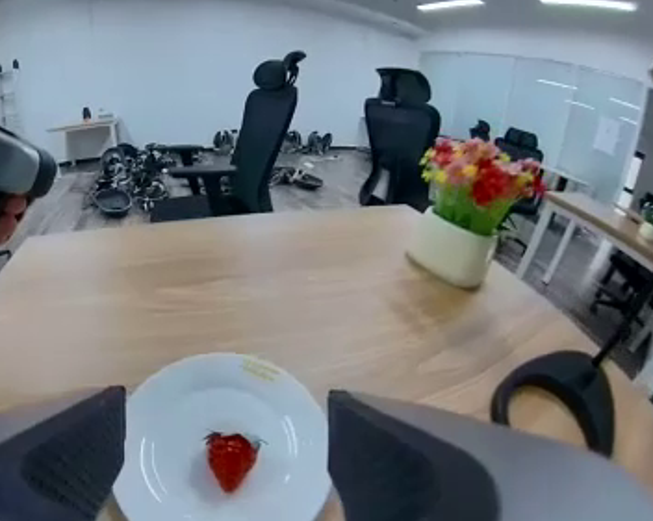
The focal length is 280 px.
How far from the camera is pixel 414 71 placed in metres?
1.198

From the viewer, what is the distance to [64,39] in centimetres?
228.2

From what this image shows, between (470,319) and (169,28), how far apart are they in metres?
5.259

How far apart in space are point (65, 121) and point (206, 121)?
241.0 cm

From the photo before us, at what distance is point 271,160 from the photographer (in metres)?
1.071

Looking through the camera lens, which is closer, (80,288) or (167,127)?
(80,288)

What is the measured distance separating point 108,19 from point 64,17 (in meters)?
0.743

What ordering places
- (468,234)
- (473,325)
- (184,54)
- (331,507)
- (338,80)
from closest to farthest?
(331,507), (473,325), (468,234), (184,54), (338,80)

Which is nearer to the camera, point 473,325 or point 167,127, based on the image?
point 473,325

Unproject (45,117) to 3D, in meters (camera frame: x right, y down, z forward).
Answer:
(-4.171, -2.388, 2.592)

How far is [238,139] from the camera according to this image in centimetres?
130.9

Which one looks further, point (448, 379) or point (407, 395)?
point (448, 379)

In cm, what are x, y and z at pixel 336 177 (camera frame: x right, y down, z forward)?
(17.5, -116.8, 398.6)

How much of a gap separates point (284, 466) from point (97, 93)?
5.207 m

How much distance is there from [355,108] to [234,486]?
6250 mm

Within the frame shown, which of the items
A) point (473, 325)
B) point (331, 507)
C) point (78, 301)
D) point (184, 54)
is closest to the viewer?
point (331, 507)

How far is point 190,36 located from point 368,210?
4906mm

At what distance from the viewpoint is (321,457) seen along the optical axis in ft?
0.562

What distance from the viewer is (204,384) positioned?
19.4 cm

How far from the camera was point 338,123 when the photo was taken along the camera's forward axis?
5441 millimetres

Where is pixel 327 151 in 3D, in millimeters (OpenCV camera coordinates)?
(95, -2178, 5557)

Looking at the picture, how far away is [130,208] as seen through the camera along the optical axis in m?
2.199

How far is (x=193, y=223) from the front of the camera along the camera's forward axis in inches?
17.31
